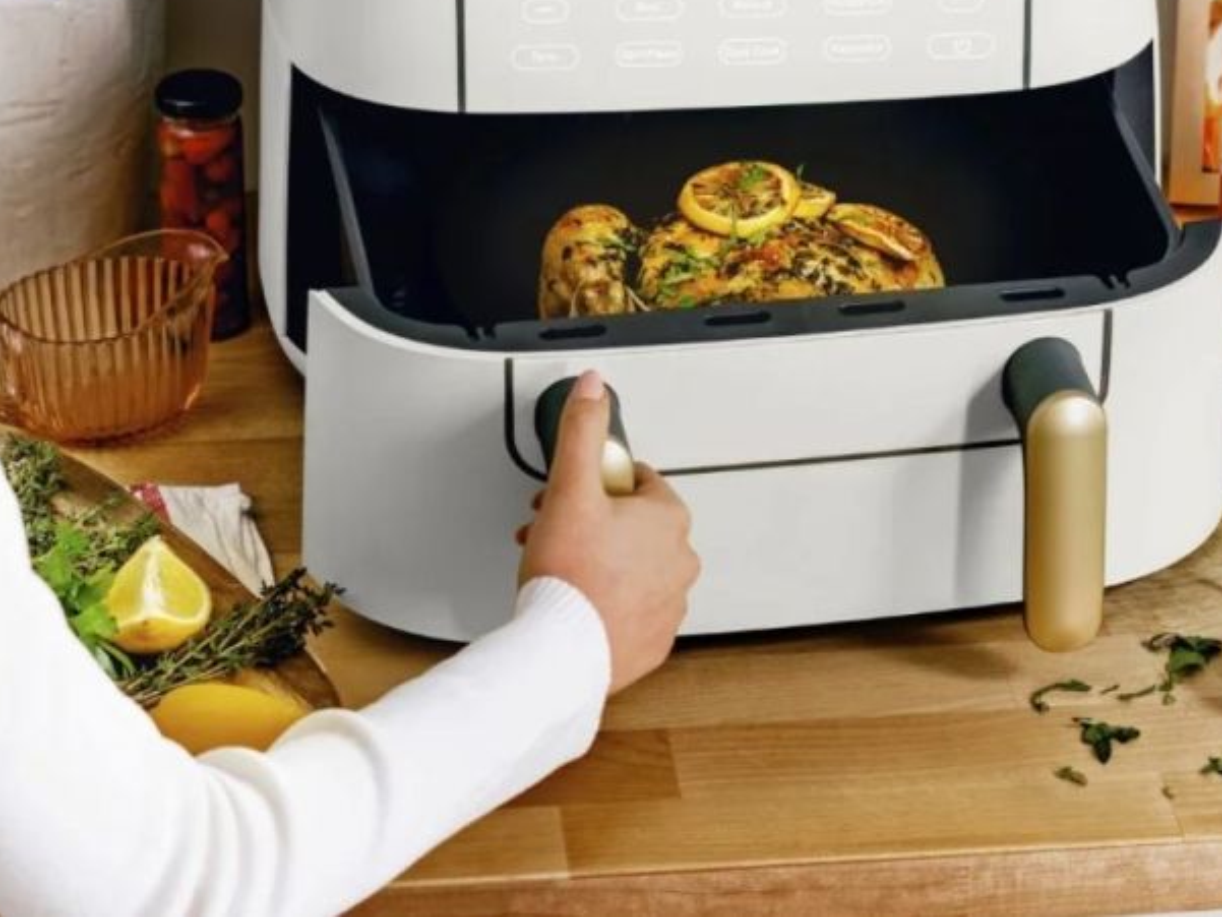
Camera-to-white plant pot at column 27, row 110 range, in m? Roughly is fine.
Somewhere near 1.9m.
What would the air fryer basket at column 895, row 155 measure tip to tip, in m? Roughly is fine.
Best guess, 0.4m.
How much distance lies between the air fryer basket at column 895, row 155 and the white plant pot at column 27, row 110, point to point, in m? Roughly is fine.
Roughly 0.4m in a straight line.
